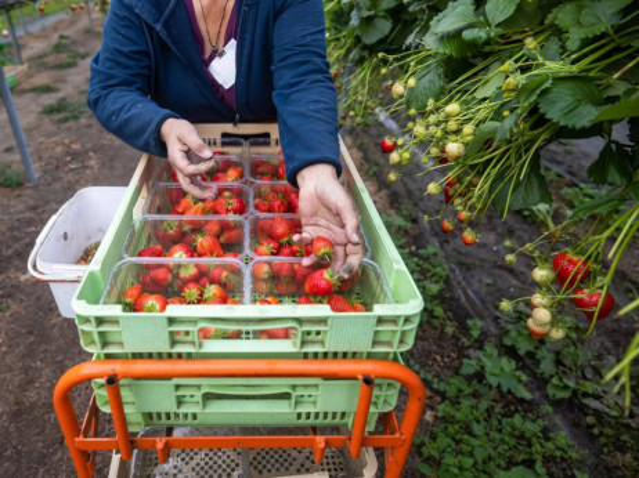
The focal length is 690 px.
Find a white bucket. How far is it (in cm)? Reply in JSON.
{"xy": [72, 241], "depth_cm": 134.1}
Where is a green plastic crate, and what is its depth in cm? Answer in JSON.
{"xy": [246, 317], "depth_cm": 73.1}
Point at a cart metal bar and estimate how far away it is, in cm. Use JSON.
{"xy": [361, 415], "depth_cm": 77.9}
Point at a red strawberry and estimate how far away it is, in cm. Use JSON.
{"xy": [570, 270], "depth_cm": 75.1}
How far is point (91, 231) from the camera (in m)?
1.416
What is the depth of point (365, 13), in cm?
123.3
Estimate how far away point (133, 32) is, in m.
1.064
